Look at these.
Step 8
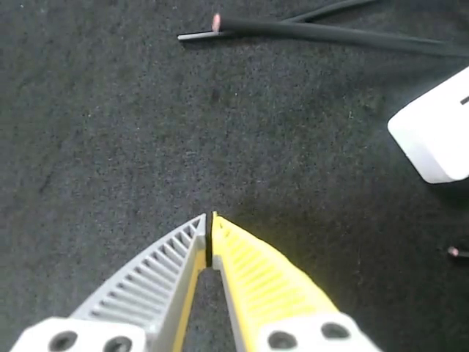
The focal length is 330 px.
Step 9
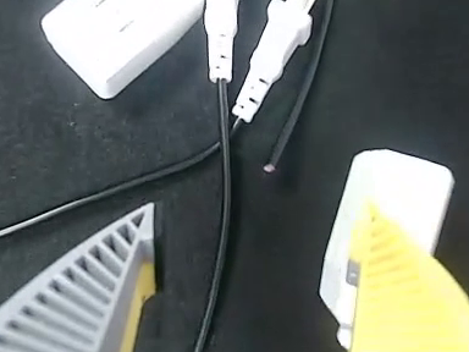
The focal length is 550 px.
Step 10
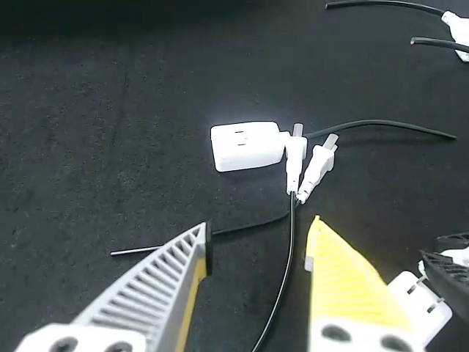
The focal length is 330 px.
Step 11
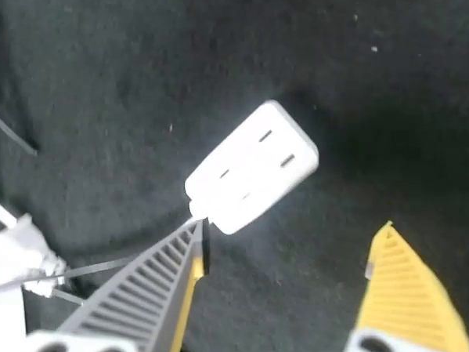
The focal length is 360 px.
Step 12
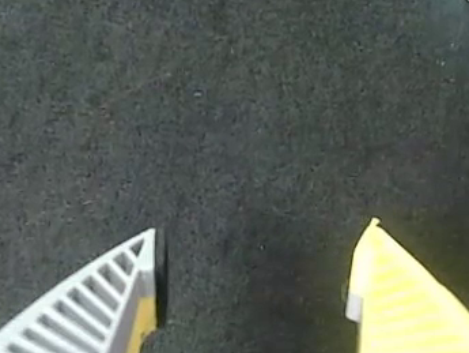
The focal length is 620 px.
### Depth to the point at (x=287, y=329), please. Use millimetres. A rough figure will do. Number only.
169

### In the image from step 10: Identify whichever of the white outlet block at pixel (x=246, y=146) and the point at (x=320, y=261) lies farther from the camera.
white outlet block at pixel (x=246, y=146)

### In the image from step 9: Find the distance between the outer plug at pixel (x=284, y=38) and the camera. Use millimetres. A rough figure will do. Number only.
177

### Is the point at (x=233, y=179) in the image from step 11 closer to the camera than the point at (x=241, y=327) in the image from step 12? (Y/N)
Y

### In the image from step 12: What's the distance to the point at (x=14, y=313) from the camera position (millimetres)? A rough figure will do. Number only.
166

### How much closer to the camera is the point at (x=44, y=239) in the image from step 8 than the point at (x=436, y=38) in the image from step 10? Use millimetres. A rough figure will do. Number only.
171

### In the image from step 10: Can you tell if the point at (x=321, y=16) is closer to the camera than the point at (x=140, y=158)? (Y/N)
N

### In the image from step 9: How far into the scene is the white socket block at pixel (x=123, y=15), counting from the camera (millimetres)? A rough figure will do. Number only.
172

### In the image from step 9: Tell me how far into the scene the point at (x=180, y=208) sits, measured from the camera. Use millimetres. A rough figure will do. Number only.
179

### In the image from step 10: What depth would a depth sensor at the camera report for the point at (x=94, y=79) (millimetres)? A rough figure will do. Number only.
296

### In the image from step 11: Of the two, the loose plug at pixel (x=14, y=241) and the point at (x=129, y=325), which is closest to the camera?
point at (x=129, y=325)

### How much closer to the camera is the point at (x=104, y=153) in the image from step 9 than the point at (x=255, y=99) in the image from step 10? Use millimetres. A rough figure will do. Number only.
98

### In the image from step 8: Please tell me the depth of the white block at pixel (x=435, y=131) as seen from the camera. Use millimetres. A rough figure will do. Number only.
111

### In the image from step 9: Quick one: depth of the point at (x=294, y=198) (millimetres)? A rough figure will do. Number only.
183

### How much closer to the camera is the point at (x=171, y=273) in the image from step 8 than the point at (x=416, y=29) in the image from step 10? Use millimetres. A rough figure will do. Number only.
231

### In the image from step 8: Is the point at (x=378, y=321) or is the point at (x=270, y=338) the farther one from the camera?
point at (x=378, y=321)

